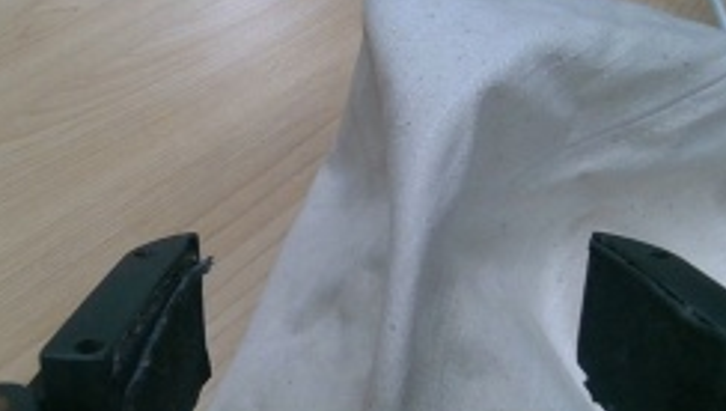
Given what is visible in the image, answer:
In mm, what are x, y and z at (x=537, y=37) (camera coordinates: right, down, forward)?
(37, -36, 143)

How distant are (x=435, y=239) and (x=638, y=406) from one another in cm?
4.7

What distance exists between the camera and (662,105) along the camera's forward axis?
0.160 m

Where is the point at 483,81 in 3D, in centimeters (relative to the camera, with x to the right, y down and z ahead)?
(2.4, -2.5, 13.3)

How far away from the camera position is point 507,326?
155 mm

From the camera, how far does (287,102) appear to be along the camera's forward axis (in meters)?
0.292

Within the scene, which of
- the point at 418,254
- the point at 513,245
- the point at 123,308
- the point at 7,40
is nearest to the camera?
the point at 123,308

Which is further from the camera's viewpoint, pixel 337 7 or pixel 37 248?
pixel 337 7

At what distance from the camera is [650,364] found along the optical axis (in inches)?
3.34

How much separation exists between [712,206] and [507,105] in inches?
3.65

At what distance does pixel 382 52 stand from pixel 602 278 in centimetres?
7.7

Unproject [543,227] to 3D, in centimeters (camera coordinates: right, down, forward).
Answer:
(4.7, 0.6, 17.3)

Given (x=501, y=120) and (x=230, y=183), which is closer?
(x=501, y=120)

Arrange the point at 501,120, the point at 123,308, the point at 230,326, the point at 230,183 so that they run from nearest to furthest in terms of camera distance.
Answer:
the point at 123,308
the point at 501,120
the point at 230,326
the point at 230,183

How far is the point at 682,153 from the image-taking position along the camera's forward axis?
169 millimetres

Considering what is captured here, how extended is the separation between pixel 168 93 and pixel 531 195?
192mm

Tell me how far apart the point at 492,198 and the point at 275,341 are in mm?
85

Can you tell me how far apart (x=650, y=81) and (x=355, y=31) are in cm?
18.7

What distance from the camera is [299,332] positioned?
0.195m

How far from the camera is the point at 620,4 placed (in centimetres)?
16.8

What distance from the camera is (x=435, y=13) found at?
152 mm

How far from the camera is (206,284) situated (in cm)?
23.7

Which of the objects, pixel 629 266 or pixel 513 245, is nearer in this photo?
pixel 629 266
